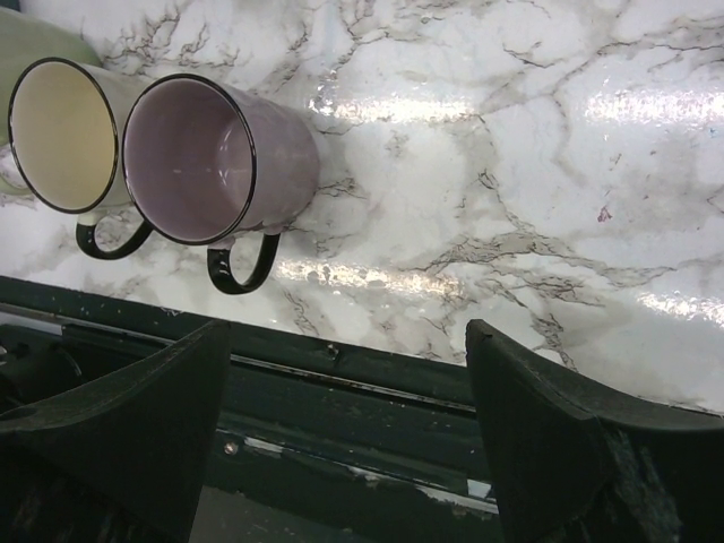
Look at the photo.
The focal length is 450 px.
Input: Pushing it toward the image centre, which direction does the handle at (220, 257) go: right or left?
Output: Right.
Input: With columns numbered from the left edge, is the column shift that would bring the mug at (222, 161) to the centre positive or negative?
Output: Positive.
Input: Does the handle fall inside the right half of the frame?
Output: No.
Input: If a pan meant to centre the mug went the right way but far too far, which edge of the view would the mug drift toward, left or right?
Output: Right.
